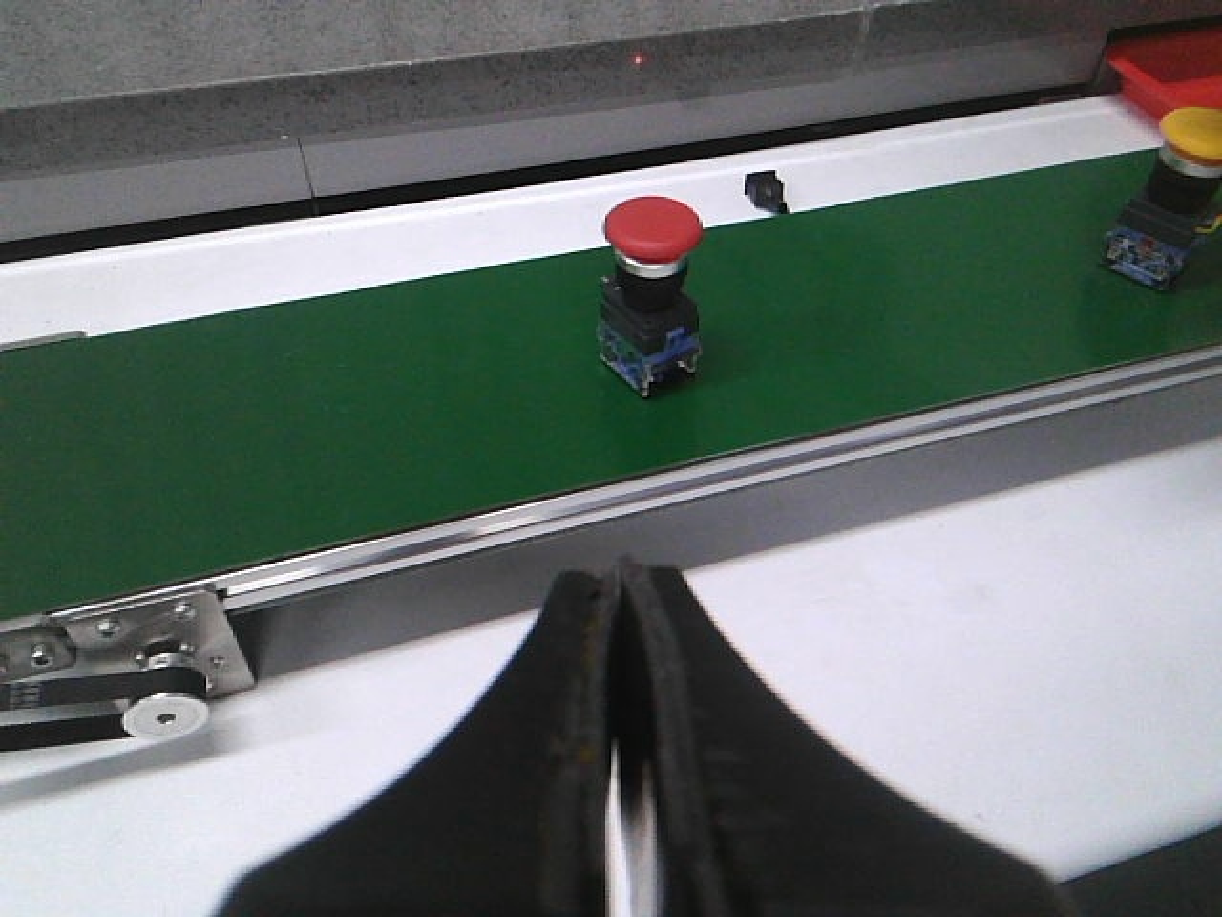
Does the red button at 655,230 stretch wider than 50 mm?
no

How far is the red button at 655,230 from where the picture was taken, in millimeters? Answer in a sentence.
From where the picture was taken, the red button at 655,230 is about 343 mm away.

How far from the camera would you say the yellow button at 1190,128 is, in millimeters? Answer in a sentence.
From where the picture was taken, the yellow button at 1190,128 is about 397 mm away.

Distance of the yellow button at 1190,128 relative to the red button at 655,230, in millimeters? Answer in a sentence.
A straight line from the red button at 655,230 to the yellow button at 1190,128 would be 239 mm long.

